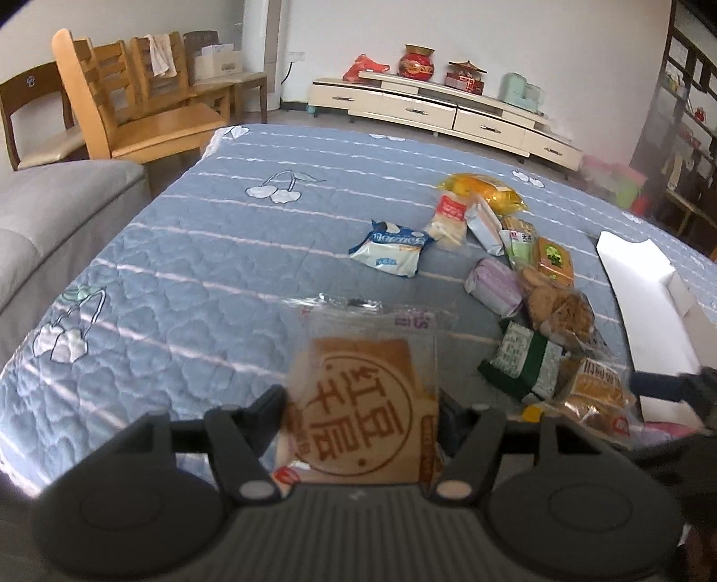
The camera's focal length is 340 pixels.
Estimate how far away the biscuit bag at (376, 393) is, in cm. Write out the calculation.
Real size ≈ 5.6 cm
Edges: (288, 394), (437, 393)
Size in pixels = sqrt((437 - 288)^2 + (394 - 393)^2) = 149 px
Distance = focal length * real size / size in pixels = 340 * 5.6 / 149 = 12.8 cm
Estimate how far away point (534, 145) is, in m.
2.119
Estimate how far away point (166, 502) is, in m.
0.050
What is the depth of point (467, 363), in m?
0.215
